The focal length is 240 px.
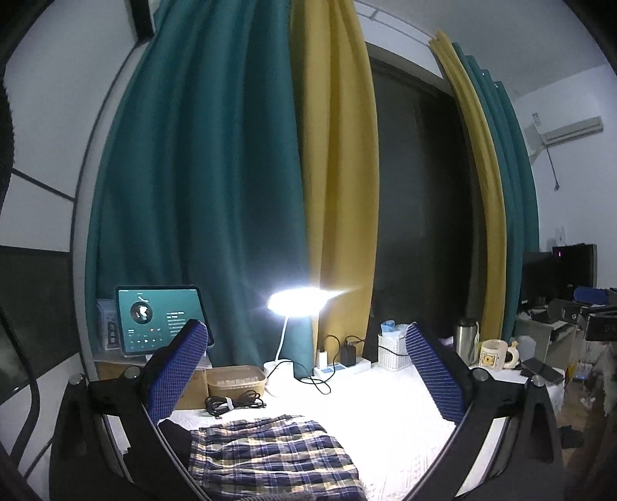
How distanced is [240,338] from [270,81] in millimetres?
753

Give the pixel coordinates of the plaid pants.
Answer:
(269,458)

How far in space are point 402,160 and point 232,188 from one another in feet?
2.280

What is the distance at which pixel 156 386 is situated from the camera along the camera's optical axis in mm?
61

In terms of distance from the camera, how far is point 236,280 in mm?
594

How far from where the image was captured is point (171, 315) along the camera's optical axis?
0.498m

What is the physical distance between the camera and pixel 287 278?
59.6 cm

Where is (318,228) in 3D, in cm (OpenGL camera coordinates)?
(3.6, 7.0, -60.9)

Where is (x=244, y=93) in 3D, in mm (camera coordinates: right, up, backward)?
(-186, 504, -593)

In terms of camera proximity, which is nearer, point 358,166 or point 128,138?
point 128,138

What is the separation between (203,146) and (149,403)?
62.7 centimetres

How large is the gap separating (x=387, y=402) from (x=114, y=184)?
0.917 meters

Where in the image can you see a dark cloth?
(176,435)

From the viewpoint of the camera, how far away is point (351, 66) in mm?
658

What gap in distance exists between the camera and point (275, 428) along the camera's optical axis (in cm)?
33.6

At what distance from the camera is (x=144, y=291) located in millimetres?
478

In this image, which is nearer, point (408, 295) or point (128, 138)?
point (128, 138)

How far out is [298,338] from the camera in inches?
24.88

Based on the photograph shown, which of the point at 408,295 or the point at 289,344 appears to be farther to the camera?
the point at 408,295
